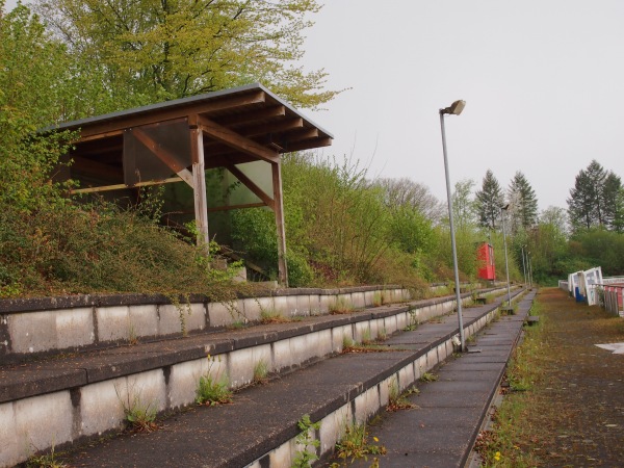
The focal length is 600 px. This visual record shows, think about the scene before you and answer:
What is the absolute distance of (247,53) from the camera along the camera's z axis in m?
13.8

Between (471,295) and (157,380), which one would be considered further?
(471,295)

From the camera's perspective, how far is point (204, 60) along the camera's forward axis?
43.5 feet

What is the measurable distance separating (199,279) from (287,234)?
212 inches

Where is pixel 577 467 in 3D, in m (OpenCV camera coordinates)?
(1.73, 1.52, 3.91)

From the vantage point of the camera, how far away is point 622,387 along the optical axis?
672 centimetres

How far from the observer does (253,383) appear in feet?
12.0

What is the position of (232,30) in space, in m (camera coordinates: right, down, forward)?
(-1.78, -4.54, 13.42)

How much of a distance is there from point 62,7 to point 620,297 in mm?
16745

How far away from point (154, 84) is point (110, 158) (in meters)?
5.16

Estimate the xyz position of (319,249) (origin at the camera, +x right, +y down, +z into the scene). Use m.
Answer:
(0.13, 0.26, 10.24)

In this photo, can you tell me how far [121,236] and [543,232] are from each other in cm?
8052

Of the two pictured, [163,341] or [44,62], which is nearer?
[163,341]

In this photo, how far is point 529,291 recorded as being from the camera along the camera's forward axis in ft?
147

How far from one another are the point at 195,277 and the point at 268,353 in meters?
1.02

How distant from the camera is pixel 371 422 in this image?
3.87m

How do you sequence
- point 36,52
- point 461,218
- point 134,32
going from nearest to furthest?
point 36,52 < point 134,32 < point 461,218

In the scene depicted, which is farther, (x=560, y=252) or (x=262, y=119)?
(x=560, y=252)

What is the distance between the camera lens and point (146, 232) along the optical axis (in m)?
4.89

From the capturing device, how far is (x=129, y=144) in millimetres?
7398

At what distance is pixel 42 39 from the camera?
26.6 ft

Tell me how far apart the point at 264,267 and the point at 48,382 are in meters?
6.97

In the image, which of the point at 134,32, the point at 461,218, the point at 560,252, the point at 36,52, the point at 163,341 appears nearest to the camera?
the point at 163,341
